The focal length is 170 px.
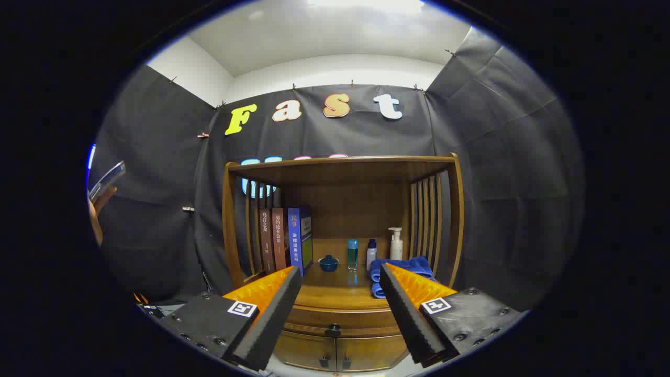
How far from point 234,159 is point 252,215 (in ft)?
2.846

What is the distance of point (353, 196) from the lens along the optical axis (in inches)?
27.18

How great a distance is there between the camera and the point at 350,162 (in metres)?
0.350

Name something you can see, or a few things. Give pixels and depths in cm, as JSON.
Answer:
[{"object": "closed drawer", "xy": [335, 319], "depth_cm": 31.4}, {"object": "blue lidded bowl", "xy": [328, 263], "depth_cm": 55.0}, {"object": "worktop", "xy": [335, 293], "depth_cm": 39.9}]

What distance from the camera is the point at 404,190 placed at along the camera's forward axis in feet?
2.183

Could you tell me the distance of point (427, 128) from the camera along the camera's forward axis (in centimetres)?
100.7

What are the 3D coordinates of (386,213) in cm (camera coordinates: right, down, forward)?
(19.0, 8.5, 66.6)

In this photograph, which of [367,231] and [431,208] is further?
[367,231]

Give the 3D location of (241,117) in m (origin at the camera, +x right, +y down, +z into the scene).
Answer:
(-0.830, -0.759, 1.140)

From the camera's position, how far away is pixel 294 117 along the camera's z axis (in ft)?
3.599

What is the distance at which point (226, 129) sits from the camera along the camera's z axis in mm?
1131

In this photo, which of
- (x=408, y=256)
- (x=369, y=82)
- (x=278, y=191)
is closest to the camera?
(x=408, y=256)

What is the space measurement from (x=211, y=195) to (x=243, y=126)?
67.2 cm

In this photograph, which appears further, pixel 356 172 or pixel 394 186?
pixel 394 186

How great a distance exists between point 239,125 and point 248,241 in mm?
1194

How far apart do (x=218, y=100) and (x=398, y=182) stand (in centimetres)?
201.9

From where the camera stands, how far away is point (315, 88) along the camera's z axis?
112.7 centimetres

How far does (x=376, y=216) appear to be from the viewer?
2.200 feet
